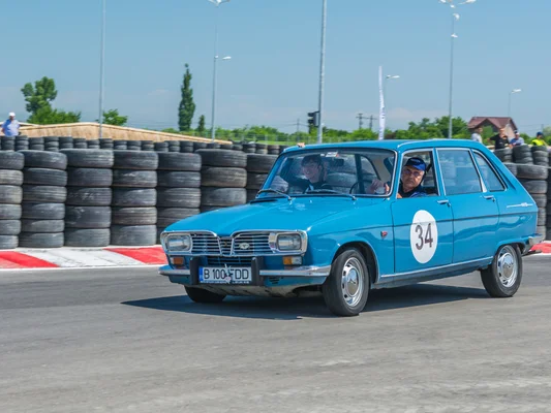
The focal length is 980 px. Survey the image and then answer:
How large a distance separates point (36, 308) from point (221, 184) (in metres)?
6.28

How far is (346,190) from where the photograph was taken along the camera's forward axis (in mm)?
8474

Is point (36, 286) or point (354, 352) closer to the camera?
point (354, 352)

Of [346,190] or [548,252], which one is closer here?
[346,190]

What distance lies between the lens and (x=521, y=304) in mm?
8909

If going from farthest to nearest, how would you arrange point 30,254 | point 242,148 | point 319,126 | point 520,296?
point 242,148
point 319,126
point 30,254
point 520,296

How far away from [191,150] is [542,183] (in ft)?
91.1

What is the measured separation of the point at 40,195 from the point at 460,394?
9.04 m

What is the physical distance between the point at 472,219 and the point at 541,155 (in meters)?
16.3

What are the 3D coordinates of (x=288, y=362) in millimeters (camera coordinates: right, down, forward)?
(80, 937, 5845)

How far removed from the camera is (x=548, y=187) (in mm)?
17304

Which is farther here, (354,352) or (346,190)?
(346,190)

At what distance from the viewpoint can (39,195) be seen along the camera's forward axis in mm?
12999

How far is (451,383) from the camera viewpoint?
17.4 feet

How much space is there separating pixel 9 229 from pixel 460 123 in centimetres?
6538

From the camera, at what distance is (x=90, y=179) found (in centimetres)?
1341

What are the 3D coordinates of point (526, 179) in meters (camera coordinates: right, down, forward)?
(4.35, -0.47, 16.94)

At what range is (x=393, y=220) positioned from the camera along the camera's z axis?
8.15m

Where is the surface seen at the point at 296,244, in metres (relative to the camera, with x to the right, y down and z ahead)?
(0.16, 0.29, 7.47)

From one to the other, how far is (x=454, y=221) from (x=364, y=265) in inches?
50.4

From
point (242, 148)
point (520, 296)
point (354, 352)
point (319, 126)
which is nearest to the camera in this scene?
point (354, 352)

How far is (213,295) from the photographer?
859cm

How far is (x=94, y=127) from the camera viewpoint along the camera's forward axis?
55732mm
